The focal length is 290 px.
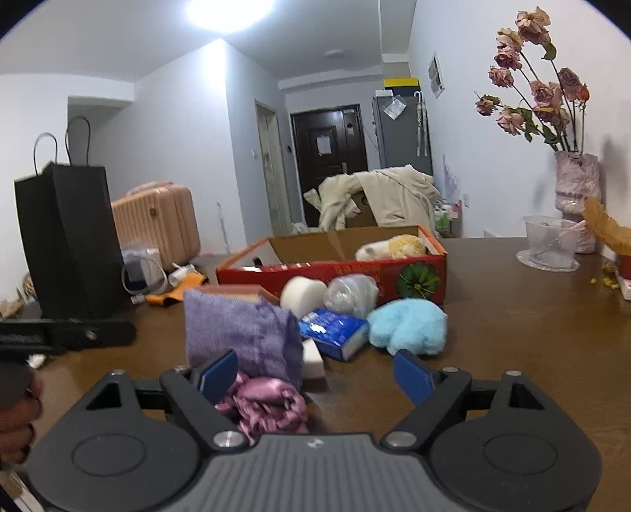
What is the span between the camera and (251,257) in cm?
53.6

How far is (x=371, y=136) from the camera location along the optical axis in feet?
14.013

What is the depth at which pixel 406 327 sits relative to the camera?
0.921 feet

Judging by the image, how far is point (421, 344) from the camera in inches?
10.47

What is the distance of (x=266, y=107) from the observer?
3508mm

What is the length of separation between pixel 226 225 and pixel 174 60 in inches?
85.81

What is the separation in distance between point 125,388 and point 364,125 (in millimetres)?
4982

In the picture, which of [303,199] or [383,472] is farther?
[303,199]

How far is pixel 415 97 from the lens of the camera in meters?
2.501

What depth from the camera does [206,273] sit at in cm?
69.2

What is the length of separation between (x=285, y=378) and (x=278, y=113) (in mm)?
4657

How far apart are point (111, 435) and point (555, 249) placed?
2.071ft

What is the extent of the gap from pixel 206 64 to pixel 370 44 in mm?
2068

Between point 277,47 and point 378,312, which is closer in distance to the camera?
point 378,312

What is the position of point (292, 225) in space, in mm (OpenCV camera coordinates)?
(-378, -899, 4385)

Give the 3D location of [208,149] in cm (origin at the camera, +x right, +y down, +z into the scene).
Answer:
(-114.0, -142.2, 268.7)

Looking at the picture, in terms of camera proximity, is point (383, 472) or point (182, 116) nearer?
point (383, 472)

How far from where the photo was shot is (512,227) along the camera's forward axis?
105.4 centimetres

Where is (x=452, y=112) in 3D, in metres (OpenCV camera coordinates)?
(0.955, -1.219, 1.649)

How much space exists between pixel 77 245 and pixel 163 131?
10.294 ft

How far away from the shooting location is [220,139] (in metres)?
2.631

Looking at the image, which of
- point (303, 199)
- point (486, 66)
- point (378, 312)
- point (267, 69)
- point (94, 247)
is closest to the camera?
point (378, 312)

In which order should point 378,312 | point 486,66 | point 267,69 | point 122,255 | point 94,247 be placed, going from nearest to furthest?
point 378,312 → point 94,247 → point 122,255 → point 486,66 → point 267,69
